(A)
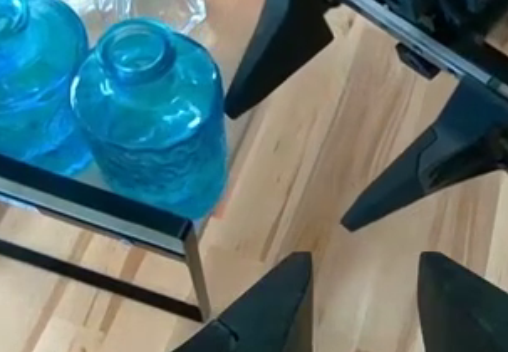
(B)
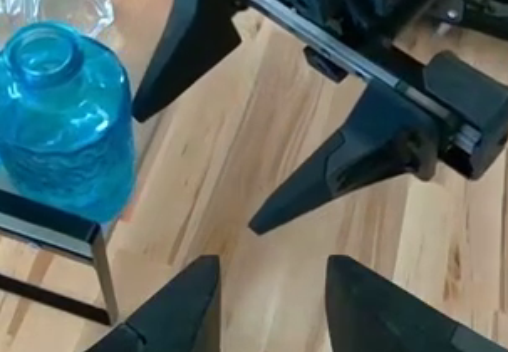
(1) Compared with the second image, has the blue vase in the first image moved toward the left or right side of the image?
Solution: right
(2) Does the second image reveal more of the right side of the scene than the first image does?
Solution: yes
